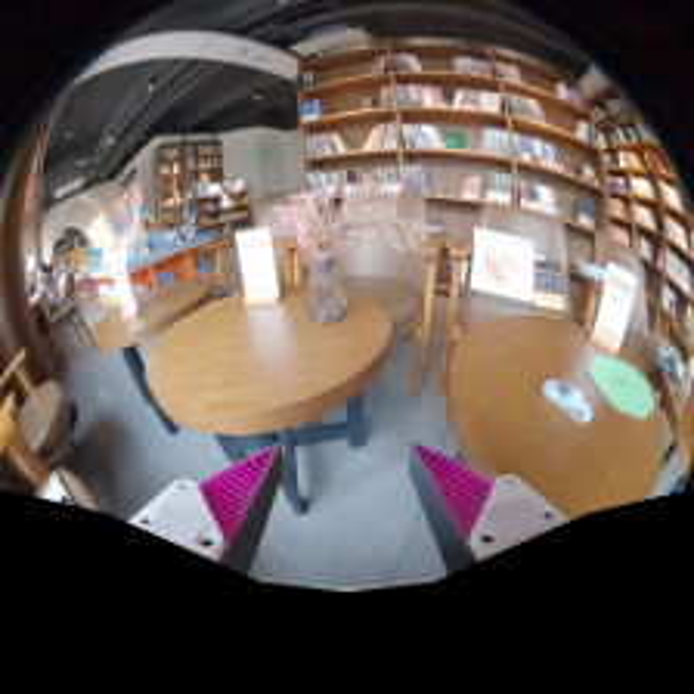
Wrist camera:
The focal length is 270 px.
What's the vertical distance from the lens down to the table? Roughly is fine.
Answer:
275 mm
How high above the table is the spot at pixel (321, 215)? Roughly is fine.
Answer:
238 mm
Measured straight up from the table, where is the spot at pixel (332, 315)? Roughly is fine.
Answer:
17 mm
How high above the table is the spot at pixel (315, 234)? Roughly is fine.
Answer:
199 mm
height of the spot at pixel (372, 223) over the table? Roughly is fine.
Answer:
215 mm
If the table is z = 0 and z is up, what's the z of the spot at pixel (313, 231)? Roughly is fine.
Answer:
205 mm
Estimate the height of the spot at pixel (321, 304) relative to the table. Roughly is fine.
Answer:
44 mm
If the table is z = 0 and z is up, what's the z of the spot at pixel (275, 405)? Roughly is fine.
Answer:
0 mm
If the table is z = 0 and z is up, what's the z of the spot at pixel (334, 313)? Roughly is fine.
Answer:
21 mm
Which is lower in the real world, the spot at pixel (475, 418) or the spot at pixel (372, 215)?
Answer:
the spot at pixel (475, 418)
